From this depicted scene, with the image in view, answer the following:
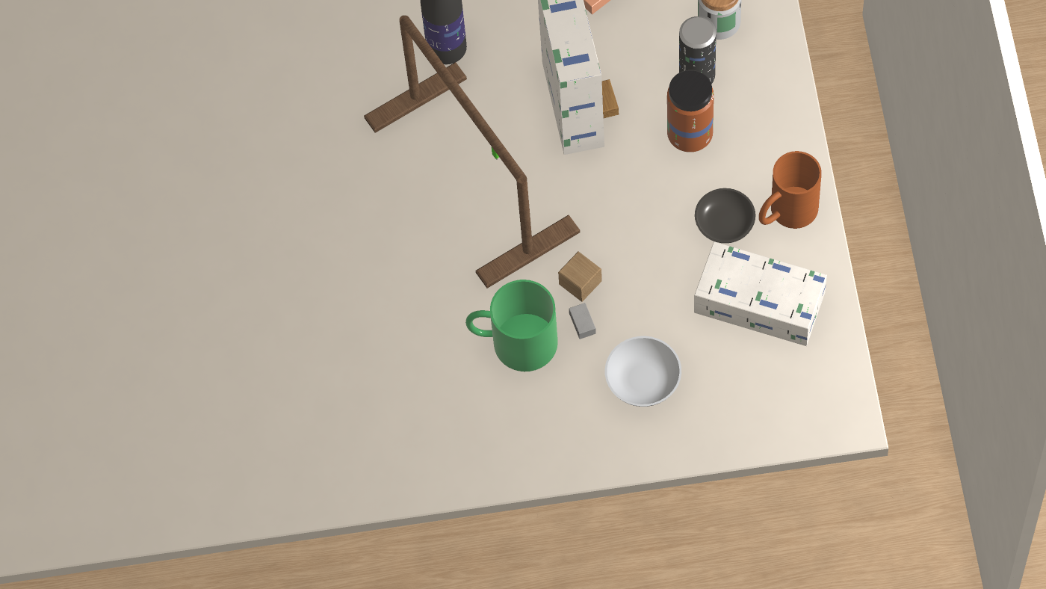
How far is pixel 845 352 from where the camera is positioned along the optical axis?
4771 millimetres

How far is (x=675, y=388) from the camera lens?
15.503 feet

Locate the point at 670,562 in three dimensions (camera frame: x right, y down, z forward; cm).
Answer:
(24.4, 44.2, 557.0)

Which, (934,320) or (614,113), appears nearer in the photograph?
(614,113)

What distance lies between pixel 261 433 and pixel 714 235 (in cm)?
70.9

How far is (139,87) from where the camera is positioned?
5000mm

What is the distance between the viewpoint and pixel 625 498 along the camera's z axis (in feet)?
18.442

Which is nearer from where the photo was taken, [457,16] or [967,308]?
[457,16]

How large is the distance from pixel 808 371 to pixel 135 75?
1099mm

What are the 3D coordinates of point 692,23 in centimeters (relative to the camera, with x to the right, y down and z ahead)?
(24.3, -39.0, 485.5)

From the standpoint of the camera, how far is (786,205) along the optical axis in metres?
4.800

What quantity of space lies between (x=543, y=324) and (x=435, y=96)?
40.5 cm

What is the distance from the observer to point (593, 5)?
5.002 m

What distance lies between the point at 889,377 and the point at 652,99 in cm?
95.5

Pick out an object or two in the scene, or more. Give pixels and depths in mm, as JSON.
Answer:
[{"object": "bowl", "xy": [642, 371], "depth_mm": 4767}, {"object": "mug", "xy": [521, 325], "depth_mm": 4805}]

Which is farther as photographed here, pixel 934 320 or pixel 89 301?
pixel 934 320

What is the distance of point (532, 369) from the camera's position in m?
4.774

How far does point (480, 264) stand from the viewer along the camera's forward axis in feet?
15.923
